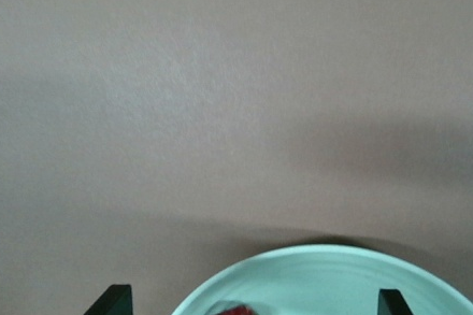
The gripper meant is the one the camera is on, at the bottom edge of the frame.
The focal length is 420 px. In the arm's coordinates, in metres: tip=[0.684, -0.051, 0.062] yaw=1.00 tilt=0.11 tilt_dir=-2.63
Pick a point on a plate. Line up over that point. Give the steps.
Plate: at (312, 273)
Where the gripper would land: (272, 270)
Gap right in the picture ~ 0.020 m
Gap up in the picture ~ -0.004 m
Picture right, in the arm's axes = (cos(yaw), sin(yaw)) = (cos(1.00), sin(1.00)) = (0.540, 0.841)
Picture up, in the arm's axes = (-sin(yaw), cos(yaw)) = (-0.841, 0.540)
Move = gap right * picture right + gap up * picture up = 0.020 * (0.540, 0.841) + (-0.004) * (-0.841, 0.540) = (0.014, 0.015) m
New position = tip + move = (0.684, -0.051) + (0.014, 0.015) = (0.698, -0.036) m
Length of the move = sqrt(0.014**2 + 0.015**2) = 0.021 m
Lined up before moving (within 0.02 m)? 0.021 >= 0.02, so no
